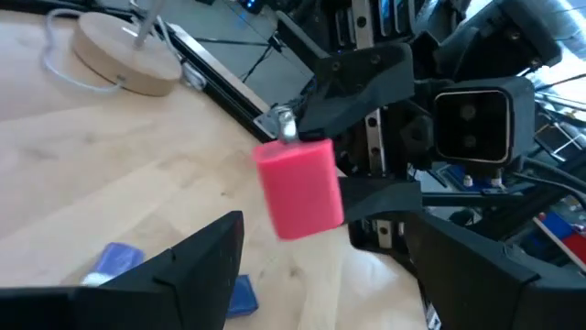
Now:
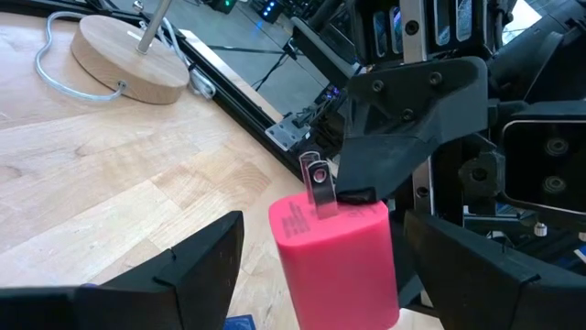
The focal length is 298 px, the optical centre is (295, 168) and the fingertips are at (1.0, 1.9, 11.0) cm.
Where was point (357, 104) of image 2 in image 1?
[322, 82]
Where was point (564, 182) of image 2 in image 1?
[475, 139]
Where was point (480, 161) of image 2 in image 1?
[415, 124]
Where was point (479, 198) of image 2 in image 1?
[419, 156]
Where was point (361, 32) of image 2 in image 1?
[326, 26]
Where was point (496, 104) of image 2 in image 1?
[428, 81]
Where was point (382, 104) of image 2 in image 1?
[339, 81]
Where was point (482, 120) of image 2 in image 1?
[410, 89]
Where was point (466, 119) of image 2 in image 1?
[398, 89]
